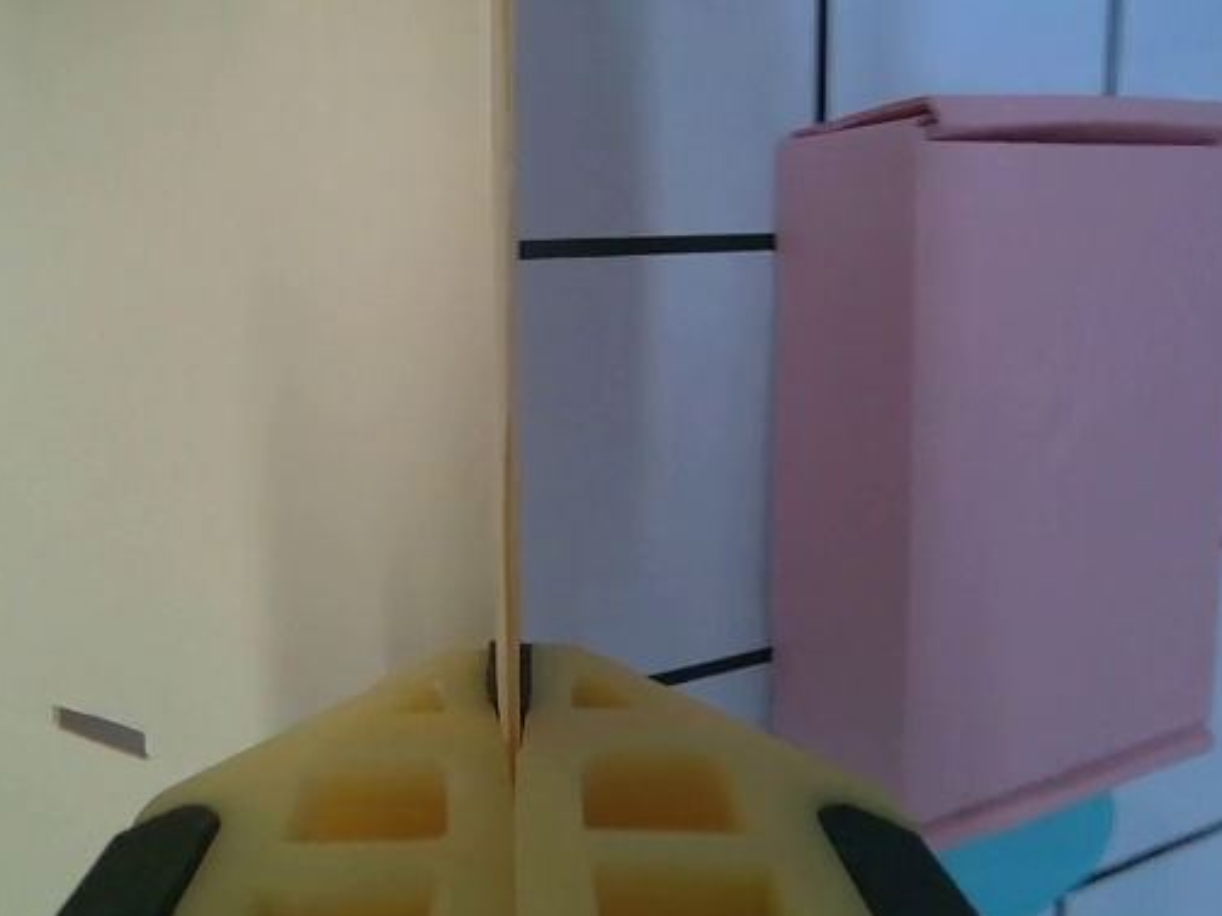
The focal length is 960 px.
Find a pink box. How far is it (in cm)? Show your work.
Location: (1009, 270)
Edges: (1004, 825), (1014, 99)
Span in pixels = √((1014 − 1004)² + (825 − 99)²) = 726 px
Actual span ≈ 15.4 cm
Distance = focal length × actual span / span in pixels = 960 × 15.4 / 726 = 20.4 cm
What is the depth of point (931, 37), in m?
0.231
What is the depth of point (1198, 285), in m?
0.215
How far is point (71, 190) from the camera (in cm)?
16.0
